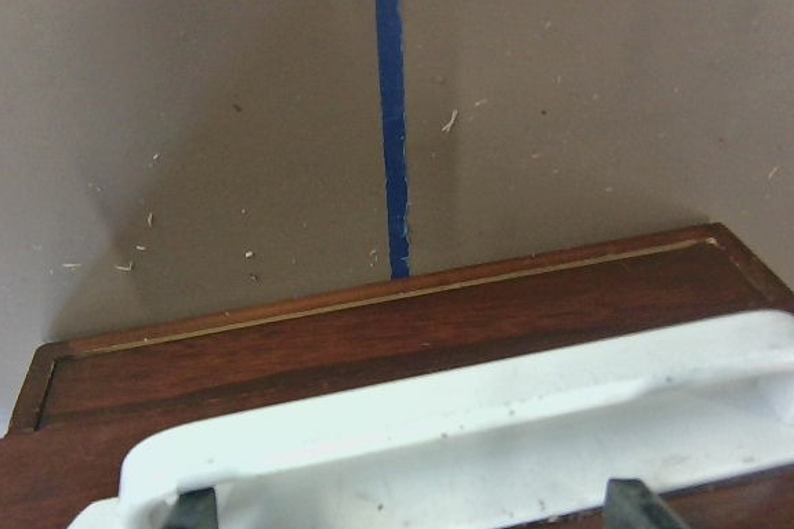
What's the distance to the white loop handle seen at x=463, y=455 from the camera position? Maybe 0.172 m.
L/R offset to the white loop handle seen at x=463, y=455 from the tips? 0.015 m to the right, roughly.
